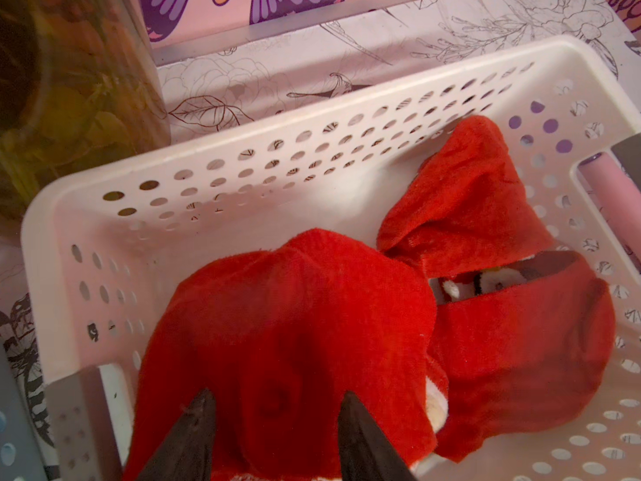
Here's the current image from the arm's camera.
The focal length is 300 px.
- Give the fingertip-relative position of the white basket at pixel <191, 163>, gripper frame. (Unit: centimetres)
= left: 3.6, up: 5.9 and forward: 6.2
